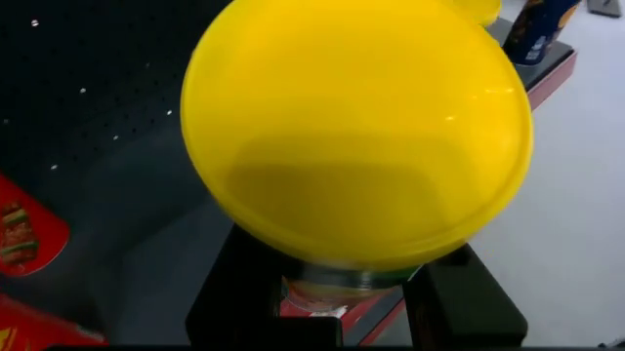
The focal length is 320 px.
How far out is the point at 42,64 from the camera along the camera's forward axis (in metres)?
0.314

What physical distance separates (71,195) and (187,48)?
222 millimetres

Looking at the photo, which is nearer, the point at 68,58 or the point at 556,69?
the point at 68,58

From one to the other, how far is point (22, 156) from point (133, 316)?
225mm

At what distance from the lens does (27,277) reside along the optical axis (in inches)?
11.85

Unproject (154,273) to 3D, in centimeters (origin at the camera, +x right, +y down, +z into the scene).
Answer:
(-15.4, 9.0, 30.5)

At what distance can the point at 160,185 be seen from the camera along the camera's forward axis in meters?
0.370

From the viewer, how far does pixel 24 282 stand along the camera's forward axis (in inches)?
11.71

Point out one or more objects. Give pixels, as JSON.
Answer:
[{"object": "yellow lid", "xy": [356, 127]}]

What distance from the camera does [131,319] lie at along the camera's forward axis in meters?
0.280

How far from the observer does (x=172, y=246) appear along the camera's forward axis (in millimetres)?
323

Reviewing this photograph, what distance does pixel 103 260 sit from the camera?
0.314 metres

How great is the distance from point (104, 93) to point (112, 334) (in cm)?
26.2

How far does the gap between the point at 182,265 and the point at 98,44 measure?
0.252m

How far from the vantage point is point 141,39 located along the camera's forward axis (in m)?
0.361

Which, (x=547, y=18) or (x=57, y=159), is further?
(x=547, y=18)

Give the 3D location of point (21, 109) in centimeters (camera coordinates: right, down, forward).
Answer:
(-30.0, -7.3, 32.3)
